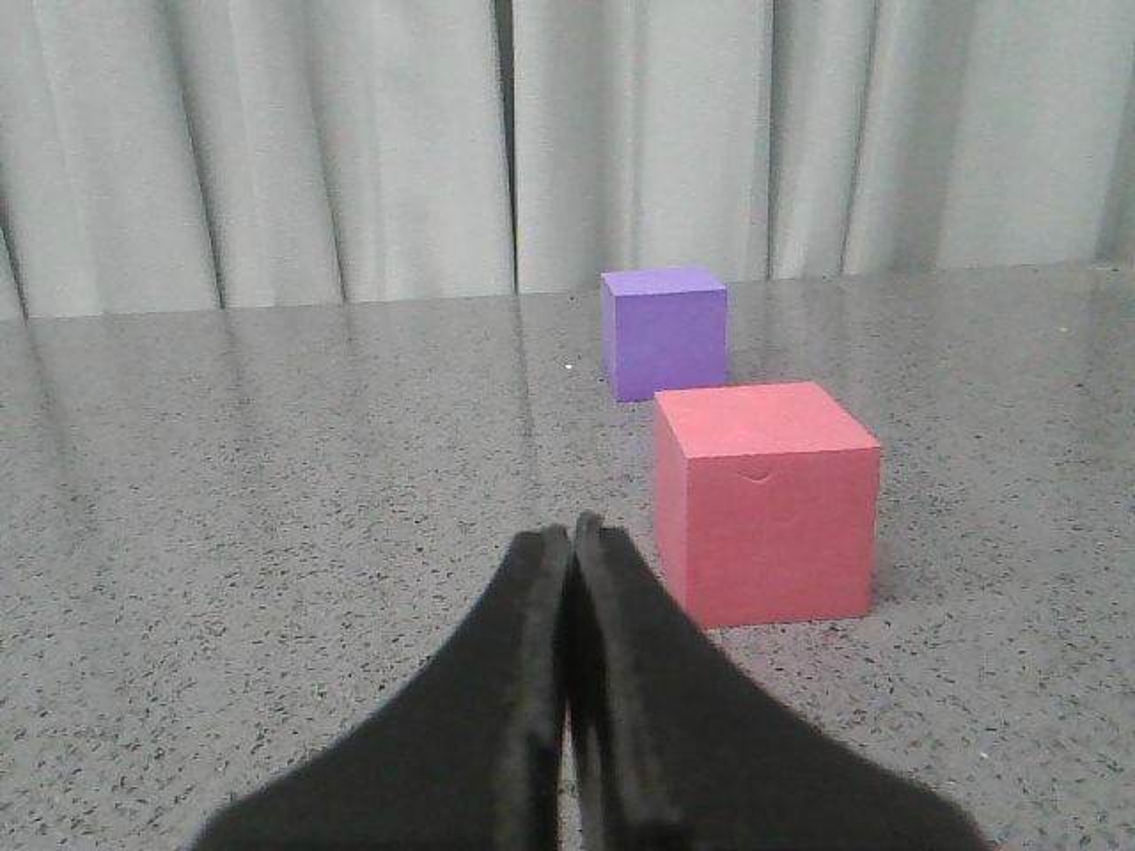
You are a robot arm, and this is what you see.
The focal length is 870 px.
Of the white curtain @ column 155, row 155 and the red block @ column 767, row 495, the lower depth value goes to the red block.
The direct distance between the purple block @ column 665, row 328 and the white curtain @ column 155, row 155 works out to 43.6 cm.
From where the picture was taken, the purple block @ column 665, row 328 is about 45.9 cm away.
